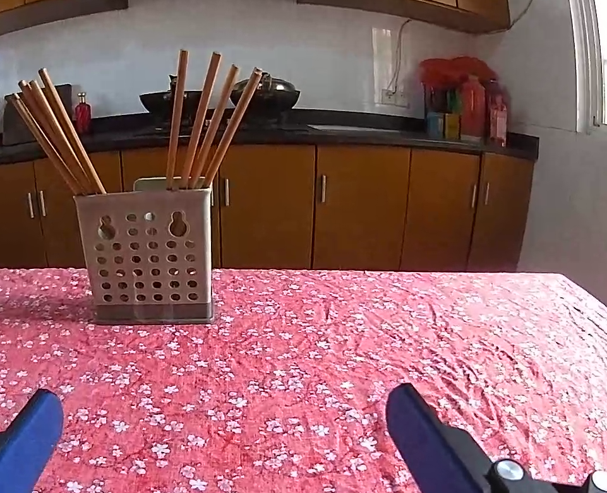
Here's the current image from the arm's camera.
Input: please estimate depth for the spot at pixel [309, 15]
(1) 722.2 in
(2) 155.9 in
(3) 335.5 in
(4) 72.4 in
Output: (4)
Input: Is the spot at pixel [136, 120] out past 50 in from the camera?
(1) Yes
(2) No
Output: (1)
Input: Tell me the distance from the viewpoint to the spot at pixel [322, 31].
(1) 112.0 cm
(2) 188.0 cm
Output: (2)
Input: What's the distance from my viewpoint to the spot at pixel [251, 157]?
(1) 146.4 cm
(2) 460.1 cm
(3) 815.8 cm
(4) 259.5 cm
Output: (1)
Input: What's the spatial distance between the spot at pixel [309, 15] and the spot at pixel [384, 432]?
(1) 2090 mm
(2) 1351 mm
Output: (1)
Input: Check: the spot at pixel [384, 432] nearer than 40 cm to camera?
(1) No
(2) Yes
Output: (2)
